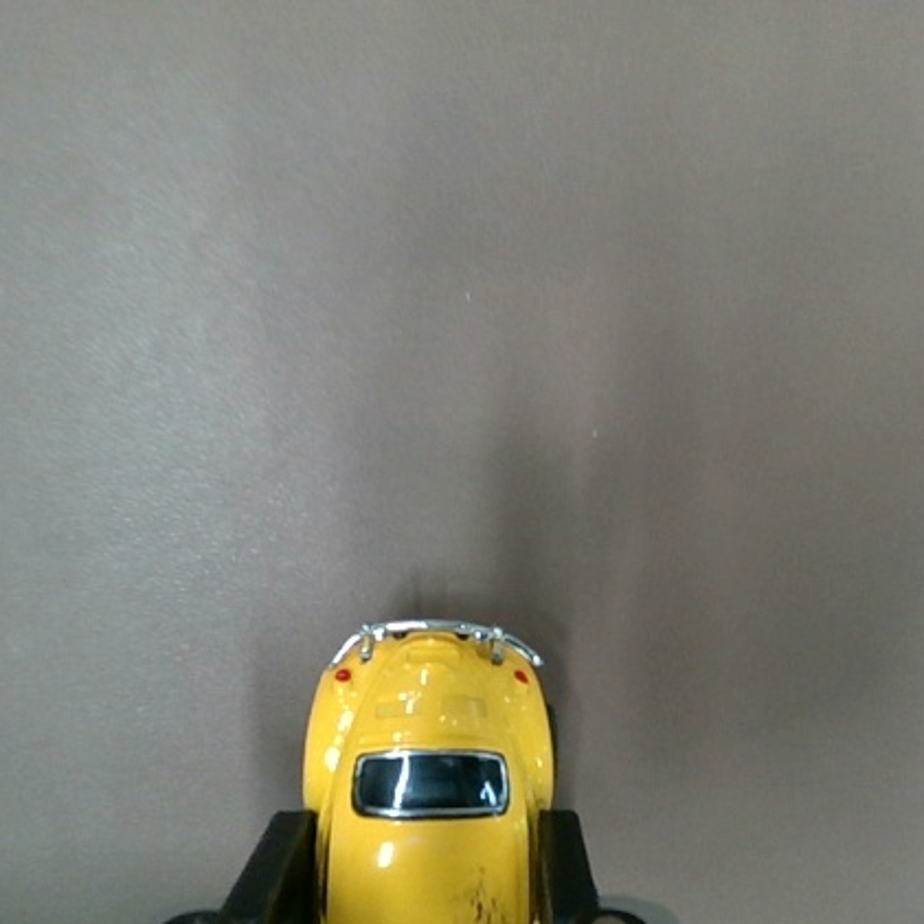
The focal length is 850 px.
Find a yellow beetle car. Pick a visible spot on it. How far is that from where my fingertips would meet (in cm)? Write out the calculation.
Where the fingertips would meet: at (423, 857), depth: about 16.4 cm
Yellow beetle car: at (429, 745), depth: about 14.6 cm
Forward = object depth - fingertip depth = 14.6 - 16.4 = -1.8 cm
Right of the fingertips: about 0.2 cm
Down from the fingertips: about -2.6 cm
Distance = sqrt(forward^2 + right^2 + down^2) = sqrt((-1.8)^2 + 0.2^2 + (-2.6)^2) = 3.2 cm
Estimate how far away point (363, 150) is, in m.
0.181
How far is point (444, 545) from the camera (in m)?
0.191
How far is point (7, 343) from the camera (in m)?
0.180
